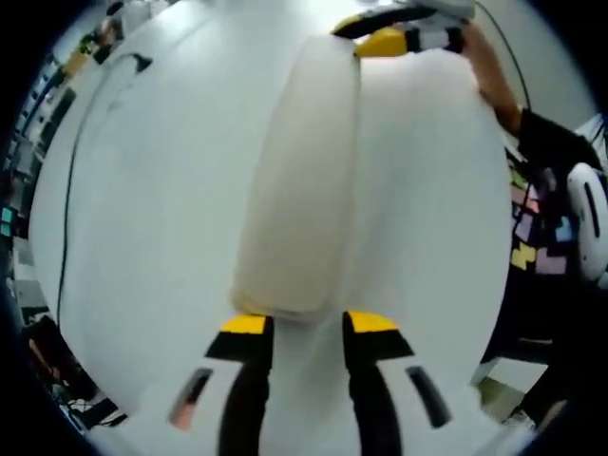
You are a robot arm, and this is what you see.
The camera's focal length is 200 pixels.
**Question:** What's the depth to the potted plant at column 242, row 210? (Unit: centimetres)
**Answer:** Not found.

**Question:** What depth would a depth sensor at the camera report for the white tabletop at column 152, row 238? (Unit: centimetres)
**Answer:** 12.6

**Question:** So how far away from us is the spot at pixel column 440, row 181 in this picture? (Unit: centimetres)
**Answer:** 14.8

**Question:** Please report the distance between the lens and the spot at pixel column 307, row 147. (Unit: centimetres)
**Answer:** 11.5

